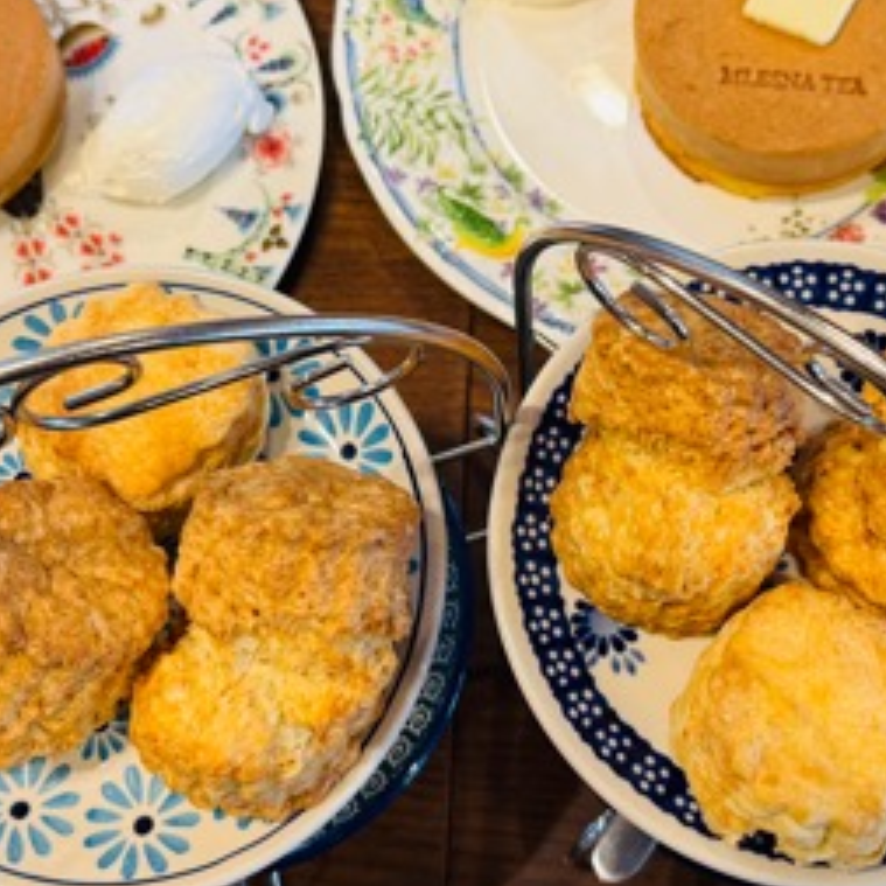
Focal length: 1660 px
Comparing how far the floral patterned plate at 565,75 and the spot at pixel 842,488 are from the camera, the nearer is the spot at pixel 842,488.
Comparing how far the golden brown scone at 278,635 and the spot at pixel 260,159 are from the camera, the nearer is the golden brown scone at 278,635.
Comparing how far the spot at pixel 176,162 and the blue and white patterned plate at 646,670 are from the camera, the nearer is the blue and white patterned plate at 646,670.
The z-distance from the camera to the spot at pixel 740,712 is 409 millimetres.
